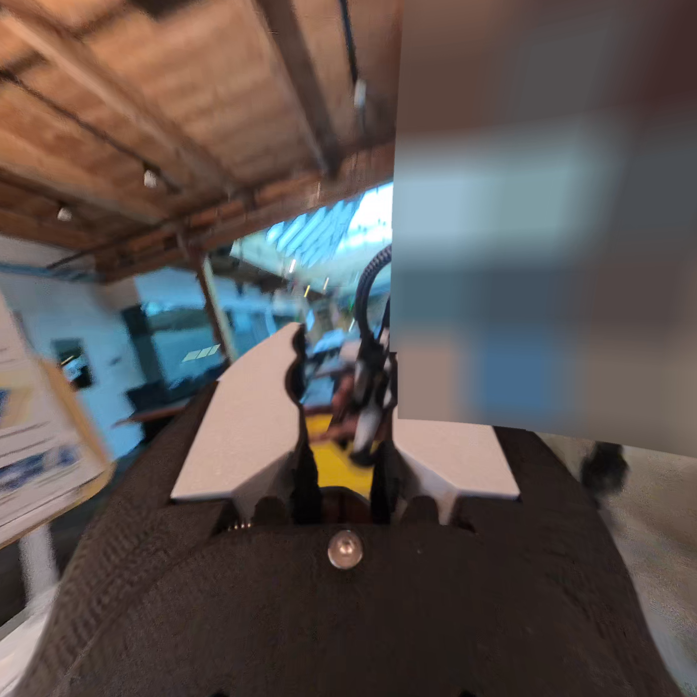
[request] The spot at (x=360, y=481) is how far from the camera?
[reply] 48.7 cm.
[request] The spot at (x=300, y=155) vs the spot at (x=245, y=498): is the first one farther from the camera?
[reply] Yes.
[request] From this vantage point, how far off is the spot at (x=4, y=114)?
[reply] 242.4 cm.
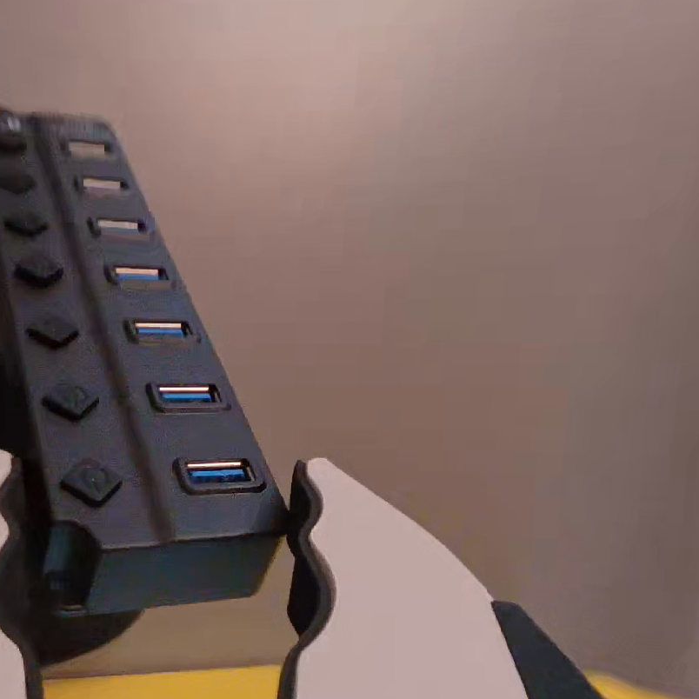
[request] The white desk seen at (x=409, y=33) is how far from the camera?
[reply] 34.6 cm.
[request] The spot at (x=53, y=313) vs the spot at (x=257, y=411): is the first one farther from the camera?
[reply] No.
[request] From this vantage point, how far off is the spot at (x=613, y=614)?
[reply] 41.8 cm.
